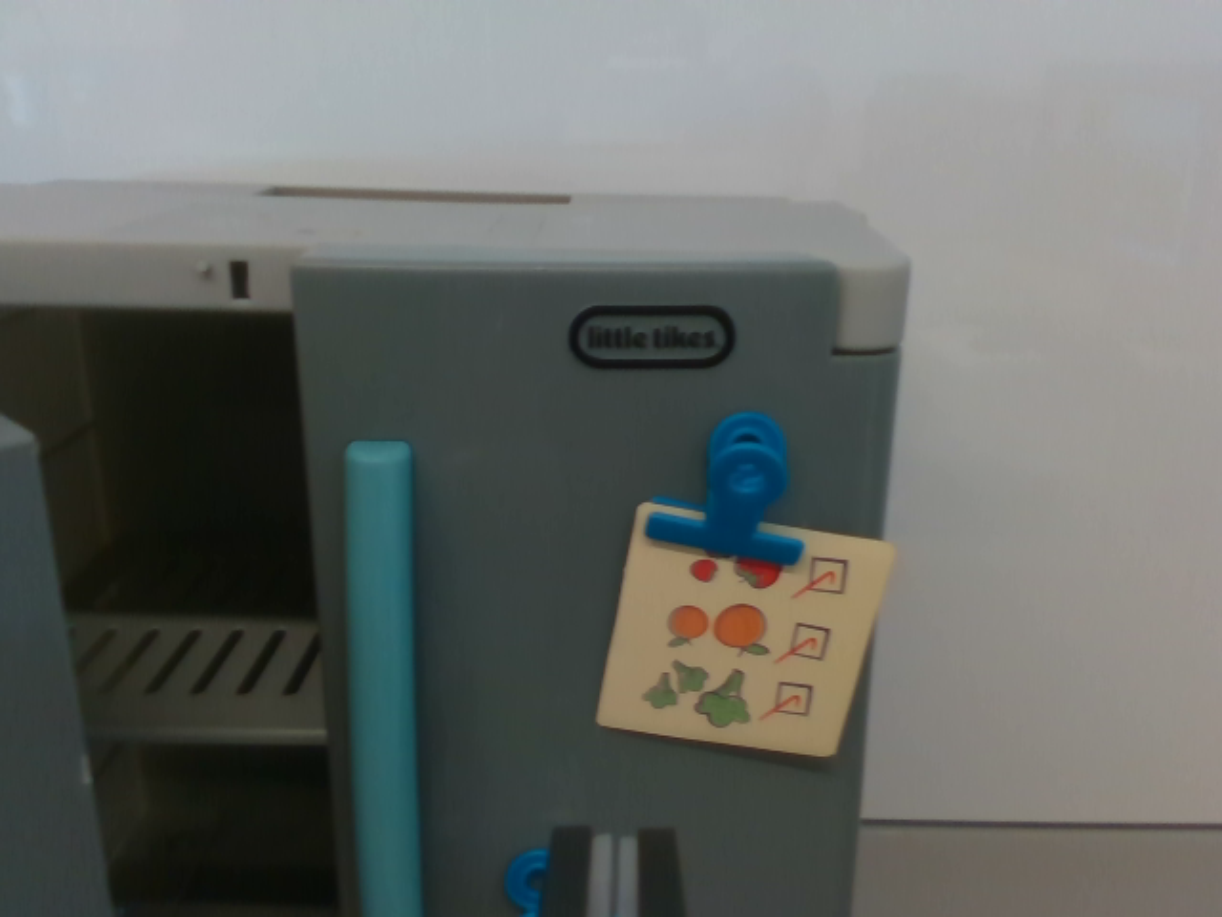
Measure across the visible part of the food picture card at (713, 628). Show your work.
True span ≈ 7.7 cm
Edge pixels: (619, 613), (864, 653)
Span in the image = √((864 − 619)² + (653 − 613)²) = 248 px
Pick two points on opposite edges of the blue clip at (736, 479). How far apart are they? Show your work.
True span ≈ 4.4 cm
Edge pixels: (721, 554), (750, 412)
Span in the image = √((750 − 721)² + (554 − 412)²) = 145 px
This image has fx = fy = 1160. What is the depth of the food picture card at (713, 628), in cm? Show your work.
Distance = focal length × true span / span in the image = 1160 × 7.7 / 248 = 36.0 cm
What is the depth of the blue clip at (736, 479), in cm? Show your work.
Distance = focal length × true span / span in the image = 1160 × 4.4 / 145 = 35.2 cm
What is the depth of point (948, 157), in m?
0.558
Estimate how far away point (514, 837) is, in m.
0.396
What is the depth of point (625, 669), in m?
0.372
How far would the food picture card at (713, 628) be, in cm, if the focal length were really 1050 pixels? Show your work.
Distance = focal length × true span / span in the image = 1050 × 7.7 / 248 = 32.6 cm
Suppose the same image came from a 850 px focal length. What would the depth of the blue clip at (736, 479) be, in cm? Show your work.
Distance = focal length × true span / span in the image = 850 × 4.4 / 145 = 25.8 cm
